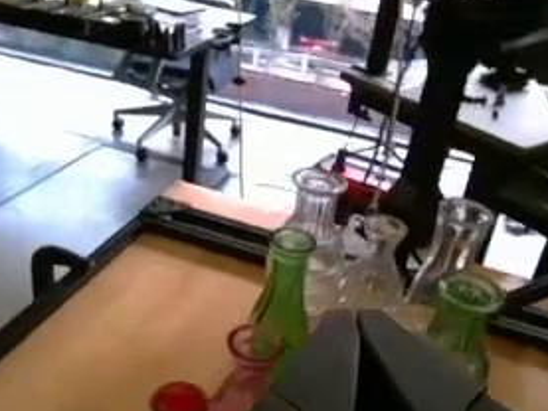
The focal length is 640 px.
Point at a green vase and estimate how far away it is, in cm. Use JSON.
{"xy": [467, 303], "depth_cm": 49.0}
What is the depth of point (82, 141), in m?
3.28
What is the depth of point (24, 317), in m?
0.75
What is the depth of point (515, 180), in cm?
115.9
